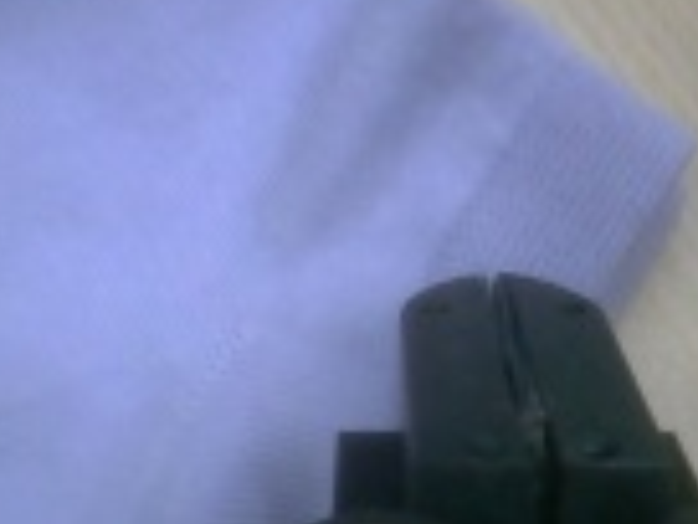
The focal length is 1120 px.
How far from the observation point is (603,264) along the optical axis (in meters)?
0.115

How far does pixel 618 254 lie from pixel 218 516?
0.164 feet

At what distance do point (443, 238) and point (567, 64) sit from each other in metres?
0.034

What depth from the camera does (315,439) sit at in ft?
0.330

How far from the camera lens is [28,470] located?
112mm

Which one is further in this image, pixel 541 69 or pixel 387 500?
pixel 541 69

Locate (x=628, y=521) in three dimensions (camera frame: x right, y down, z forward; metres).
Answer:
(0.017, 0.016, 0.068)

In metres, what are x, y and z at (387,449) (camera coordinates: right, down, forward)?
(0.003, 0.013, 0.078)

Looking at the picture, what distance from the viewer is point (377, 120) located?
4.48 inches

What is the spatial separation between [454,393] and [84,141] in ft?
0.194

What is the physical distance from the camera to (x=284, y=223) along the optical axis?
11.0 cm

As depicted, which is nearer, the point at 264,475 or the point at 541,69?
the point at 264,475

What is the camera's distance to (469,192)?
111mm

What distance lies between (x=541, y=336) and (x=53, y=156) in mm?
61

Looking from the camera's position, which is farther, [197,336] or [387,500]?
[197,336]

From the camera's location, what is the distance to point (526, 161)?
11.3 centimetres

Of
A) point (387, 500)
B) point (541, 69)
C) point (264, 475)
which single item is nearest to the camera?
point (387, 500)

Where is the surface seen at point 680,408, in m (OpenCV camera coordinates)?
(0.037, 0.016, 0.123)

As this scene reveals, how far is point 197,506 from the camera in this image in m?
0.100

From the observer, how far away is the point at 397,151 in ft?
0.369

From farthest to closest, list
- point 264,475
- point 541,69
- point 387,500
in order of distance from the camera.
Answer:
point 541,69, point 264,475, point 387,500

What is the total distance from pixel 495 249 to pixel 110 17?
0.166 feet

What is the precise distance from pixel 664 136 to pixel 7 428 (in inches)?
3.21
